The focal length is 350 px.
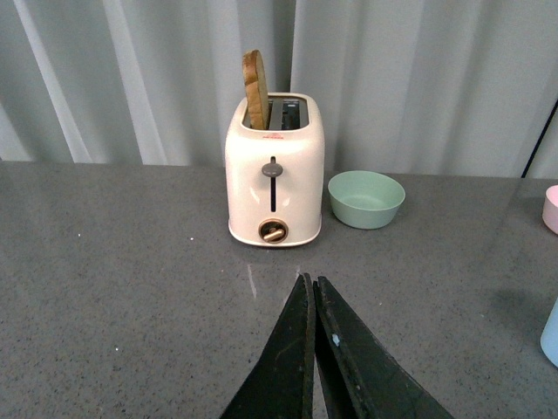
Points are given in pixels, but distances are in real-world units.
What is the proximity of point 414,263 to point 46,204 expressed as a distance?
61.1cm

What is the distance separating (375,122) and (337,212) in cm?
21.2

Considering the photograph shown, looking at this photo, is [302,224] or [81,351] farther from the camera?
[302,224]

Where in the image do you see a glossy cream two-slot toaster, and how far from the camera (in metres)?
[275,175], 0.392 metres

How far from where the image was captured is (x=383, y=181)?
1.939ft

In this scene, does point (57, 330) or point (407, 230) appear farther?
point (407, 230)

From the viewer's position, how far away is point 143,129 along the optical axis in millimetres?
676

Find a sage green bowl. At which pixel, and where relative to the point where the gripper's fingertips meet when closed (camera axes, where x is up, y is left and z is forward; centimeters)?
(365, 199), offset (4.7, -14.2, 50.3)

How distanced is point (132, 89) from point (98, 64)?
0.263ft

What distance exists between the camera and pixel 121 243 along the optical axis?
511mm

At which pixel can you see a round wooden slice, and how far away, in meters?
(255, 90), 0.448 meters

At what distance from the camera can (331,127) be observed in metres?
0.671

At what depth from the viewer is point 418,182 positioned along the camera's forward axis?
2.212ft

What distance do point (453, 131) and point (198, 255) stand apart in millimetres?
522

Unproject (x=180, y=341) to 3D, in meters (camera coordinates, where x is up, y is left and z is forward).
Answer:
(-0.136, 0.106, 0.371)

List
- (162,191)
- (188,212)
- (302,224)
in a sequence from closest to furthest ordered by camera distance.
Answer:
(302,224), (188,212), (162,191)

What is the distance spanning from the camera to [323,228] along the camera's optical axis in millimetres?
544

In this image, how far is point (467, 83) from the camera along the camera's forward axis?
0.599 metres

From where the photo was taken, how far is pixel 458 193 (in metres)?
0.642

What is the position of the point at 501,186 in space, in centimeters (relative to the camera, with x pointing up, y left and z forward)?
(5.4, -43.0, 66.5)
